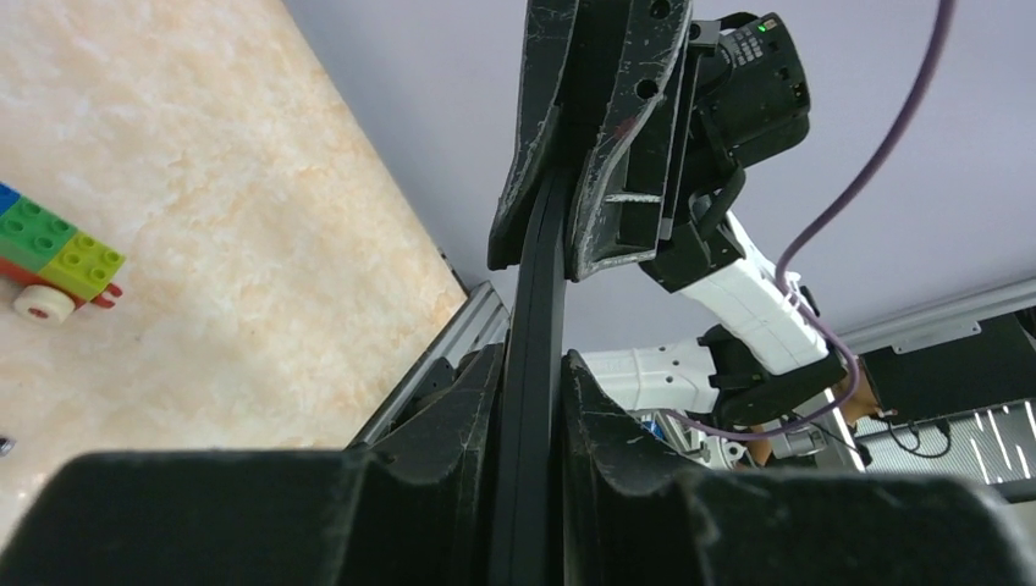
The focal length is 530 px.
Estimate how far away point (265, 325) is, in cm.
49.0
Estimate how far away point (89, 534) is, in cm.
3.1
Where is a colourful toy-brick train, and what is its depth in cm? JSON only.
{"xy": [55, 259], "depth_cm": 32.5}
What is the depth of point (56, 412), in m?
0.335
